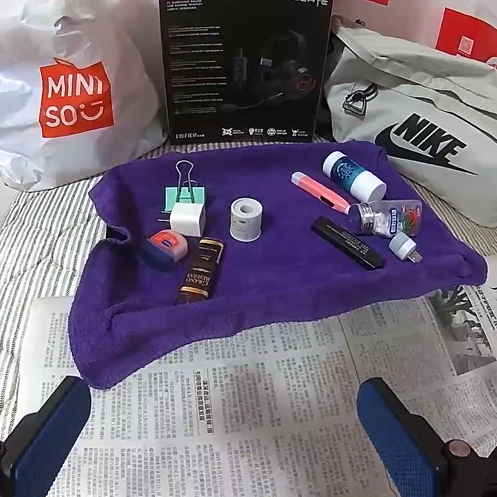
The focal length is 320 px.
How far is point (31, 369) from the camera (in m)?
0.225
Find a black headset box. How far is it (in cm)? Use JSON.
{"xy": [245, 50], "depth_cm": 31.3}
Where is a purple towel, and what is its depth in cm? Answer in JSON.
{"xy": [125, 320], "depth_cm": 21.2}
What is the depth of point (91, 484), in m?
0.175
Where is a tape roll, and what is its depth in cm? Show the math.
Location: (245, 213)
Endpoints: (245, 242), (247, 198)
Span in pixels = √((247 − 245)² + (242 − 198)²) = 44 px
True span ≈ 4.1 cm
Distance from the camera = focal length × true span ÷ span in pixels = 320 × 4.1 ÷ 44 = 29.8 cm
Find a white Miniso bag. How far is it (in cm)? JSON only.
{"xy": [73, 95], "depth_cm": 26.5}
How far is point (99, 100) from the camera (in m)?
0.278
